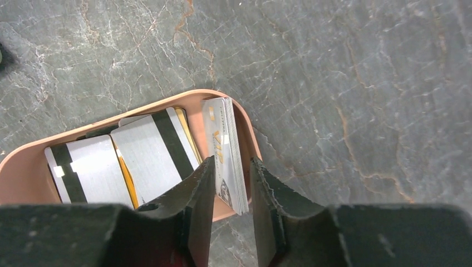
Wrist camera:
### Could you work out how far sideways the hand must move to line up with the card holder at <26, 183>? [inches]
6.3 inches left.

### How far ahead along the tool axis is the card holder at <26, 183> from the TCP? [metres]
0.006 metres.

